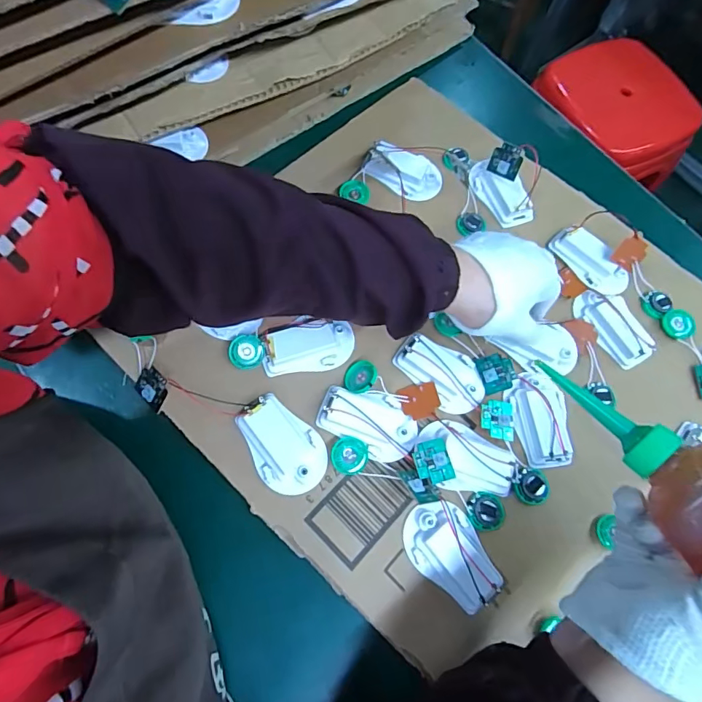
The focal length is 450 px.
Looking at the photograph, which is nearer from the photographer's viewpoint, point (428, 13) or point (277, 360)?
point (277, 360)

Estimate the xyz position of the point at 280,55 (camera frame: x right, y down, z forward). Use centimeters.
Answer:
(-6.7, -28.2, 43.2)

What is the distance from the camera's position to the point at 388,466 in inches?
14.12

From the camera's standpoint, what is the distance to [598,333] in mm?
406

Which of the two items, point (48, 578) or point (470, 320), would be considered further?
point (470, 320)

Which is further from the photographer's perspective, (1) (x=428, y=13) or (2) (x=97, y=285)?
(1) (x=428, y=13)

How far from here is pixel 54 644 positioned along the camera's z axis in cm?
18.2

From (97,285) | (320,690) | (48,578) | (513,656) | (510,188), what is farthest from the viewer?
(510,188)

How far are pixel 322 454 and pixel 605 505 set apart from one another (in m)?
0.230

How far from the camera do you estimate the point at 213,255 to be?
240 mm

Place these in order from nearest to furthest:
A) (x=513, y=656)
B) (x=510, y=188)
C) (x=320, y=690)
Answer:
(x=513, y=656)
(x=320, y=690)
(x=510, y=188)

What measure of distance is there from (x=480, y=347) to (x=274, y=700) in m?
0.305

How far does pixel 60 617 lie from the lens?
0.612 feet

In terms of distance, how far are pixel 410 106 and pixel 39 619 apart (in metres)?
0.517

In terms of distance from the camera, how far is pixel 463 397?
1.242ft

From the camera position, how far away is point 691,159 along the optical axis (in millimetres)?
1264

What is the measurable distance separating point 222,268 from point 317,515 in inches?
7.91

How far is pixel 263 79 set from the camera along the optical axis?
0.416 m

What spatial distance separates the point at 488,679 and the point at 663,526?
4.85 inches

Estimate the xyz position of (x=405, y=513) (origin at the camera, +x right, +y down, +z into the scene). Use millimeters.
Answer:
(42, 125, 347)

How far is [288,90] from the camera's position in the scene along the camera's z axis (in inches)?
17.00

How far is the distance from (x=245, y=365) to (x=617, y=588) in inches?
11.38

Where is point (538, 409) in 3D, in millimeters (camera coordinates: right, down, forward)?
(153, 48, 368)
